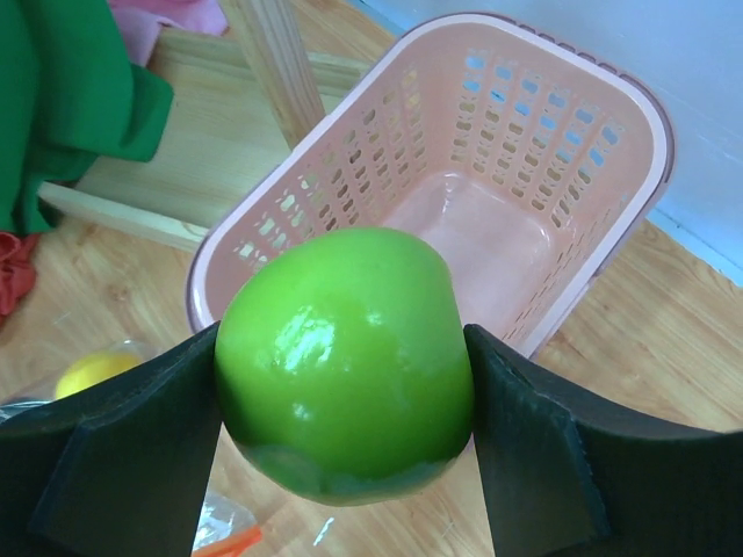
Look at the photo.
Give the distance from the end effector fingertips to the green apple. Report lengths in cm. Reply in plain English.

The gap between the jaw tips and the green apple is about 4.4 centimeters.

